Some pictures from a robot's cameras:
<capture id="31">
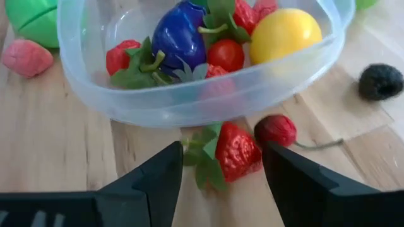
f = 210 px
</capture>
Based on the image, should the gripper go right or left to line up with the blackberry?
Right

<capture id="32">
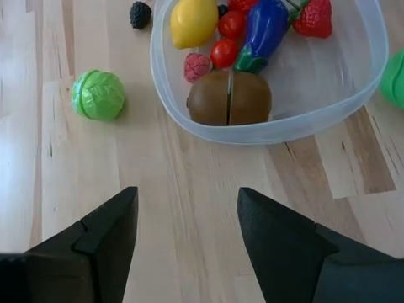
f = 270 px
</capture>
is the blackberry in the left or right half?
Left

